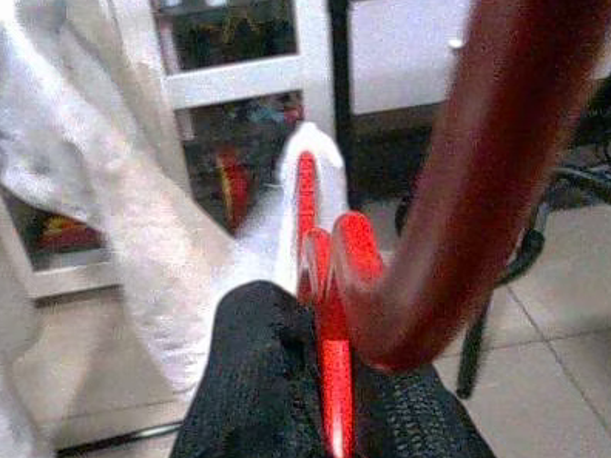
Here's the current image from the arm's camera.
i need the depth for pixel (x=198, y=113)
108.2cm.
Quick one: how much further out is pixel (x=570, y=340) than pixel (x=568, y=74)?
104.1cm.
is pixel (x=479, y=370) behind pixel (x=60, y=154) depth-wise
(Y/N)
Y.
